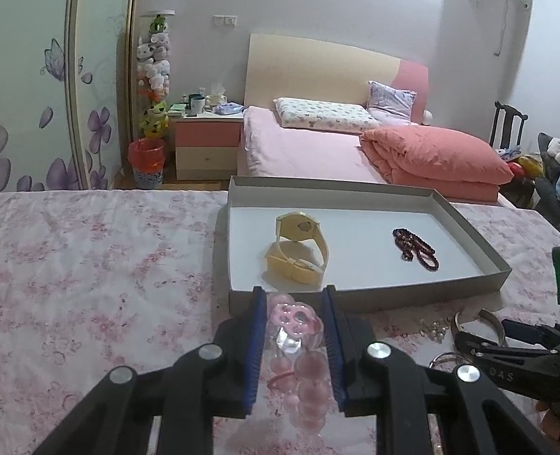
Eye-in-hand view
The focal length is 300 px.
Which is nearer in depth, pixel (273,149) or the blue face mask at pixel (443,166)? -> not in frame
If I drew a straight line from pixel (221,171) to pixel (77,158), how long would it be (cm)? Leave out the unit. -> 97.1
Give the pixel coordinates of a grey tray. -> (369,294)
